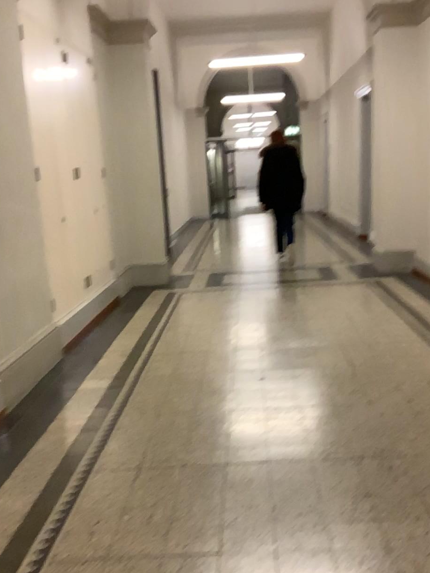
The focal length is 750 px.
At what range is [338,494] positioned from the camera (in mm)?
2985

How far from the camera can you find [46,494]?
3161mm

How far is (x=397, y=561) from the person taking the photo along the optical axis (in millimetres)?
2458

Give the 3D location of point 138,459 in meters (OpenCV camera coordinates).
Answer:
(-0.36, 0.82, 3.49)

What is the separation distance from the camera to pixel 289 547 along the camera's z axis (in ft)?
8.51

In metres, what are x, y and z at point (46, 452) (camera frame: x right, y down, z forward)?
(-0.83, 0.82, 3.66)

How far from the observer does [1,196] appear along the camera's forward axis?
4.61 metres

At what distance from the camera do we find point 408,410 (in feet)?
12.9

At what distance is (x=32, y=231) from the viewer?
16.5ft

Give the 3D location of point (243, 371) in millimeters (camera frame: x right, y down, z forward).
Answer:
(187, 560, 4857)

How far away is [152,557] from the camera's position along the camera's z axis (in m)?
2.59

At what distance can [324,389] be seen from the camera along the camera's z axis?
14.4ft
